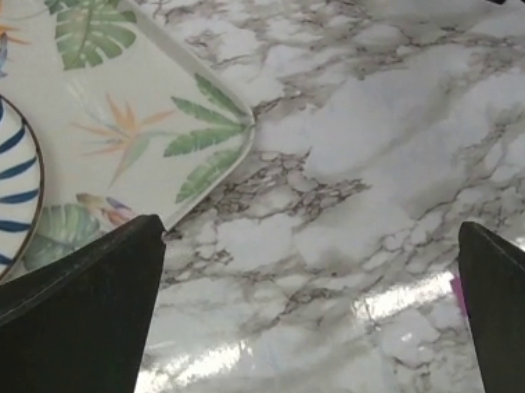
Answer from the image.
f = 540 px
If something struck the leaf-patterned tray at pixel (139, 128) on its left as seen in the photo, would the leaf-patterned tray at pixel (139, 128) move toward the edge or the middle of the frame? The middle.
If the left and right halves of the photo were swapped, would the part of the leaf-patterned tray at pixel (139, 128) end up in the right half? Yes.
